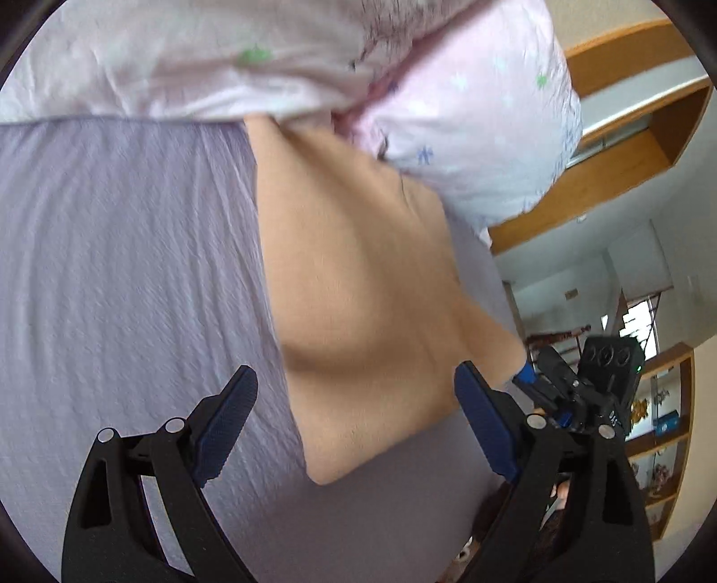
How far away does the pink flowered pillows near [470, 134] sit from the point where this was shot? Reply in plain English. In this image, the depth of the pink flowered pillows near [470, 134] is roughly 281 mm.
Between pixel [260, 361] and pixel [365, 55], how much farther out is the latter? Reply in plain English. Depth-wise, pixel [365, 55] exceeds pixel [260, 361] by 23 mm.
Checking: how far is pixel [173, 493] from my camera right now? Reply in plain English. From the look of it, pixel [173, 493] is 35 mm from the camera.
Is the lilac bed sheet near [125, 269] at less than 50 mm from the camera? no
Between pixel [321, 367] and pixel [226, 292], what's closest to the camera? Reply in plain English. From the camera's viewpoint, the closer of pixel [321, 367] and pixel [226, 292] is pixel [226, 292].
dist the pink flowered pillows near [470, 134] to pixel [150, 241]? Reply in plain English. The vector from the pink flowered pillows near [470, 134] to pixel [150, 241] has a length of 341 mm.
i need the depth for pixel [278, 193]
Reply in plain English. Pixel [278, 193] sits 166 mm from the camera.
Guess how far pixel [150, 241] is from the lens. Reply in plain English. The estimated depth of pixel [150, 241] from the camera is 102 mm.
